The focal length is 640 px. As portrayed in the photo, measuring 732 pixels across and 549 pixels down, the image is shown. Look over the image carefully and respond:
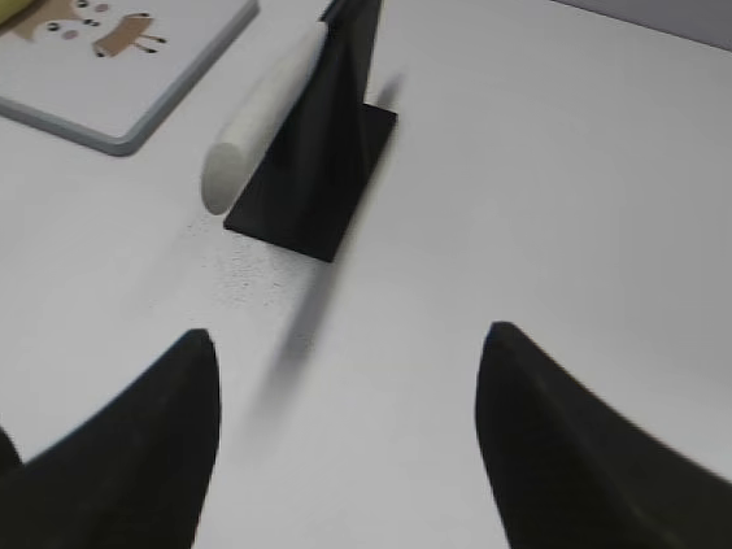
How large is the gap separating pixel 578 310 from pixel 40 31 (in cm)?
46.1

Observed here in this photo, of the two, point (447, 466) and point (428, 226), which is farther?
point (428, 226)

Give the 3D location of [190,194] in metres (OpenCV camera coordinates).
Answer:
(-0.121, -0.055, 0.436)

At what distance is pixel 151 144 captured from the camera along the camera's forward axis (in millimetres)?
457

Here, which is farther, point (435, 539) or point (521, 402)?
point (435, 539)

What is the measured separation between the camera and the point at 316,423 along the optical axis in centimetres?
35.5

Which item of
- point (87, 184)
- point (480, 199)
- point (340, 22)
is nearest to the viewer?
point (340, 22)

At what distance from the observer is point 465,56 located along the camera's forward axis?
22.09 inches

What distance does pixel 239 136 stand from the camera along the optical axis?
266 mm

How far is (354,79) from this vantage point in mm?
392

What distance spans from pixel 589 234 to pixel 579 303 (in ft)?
0.206

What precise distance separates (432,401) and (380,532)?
77 mm

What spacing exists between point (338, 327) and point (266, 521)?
116 millimetres

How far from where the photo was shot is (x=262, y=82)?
11.59 inches

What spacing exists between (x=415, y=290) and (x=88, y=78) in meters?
0.298

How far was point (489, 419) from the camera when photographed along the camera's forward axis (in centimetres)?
11.8

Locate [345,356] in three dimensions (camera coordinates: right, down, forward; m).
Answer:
(-0.012, 0.048, 0.380)

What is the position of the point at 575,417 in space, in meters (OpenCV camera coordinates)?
(0.028, 0.019, 0.088)

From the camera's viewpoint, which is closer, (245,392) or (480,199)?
(245,392)

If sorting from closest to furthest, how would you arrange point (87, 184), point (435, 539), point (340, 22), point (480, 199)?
1. point (435, 539)
2. point (340, 22)
3. point (87, 184)
4. point (480, 199)

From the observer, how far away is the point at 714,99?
22.21 inches

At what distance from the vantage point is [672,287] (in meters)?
0.439

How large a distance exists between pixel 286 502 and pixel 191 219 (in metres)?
0.193
